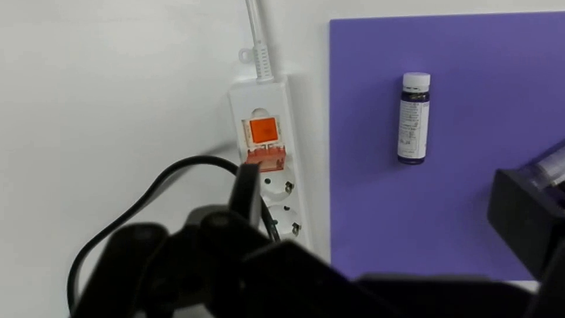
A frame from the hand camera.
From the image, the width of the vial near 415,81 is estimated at 24 millimetres.
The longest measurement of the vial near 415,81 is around 81 millimetres.
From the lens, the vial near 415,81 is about 362 millimetres away.
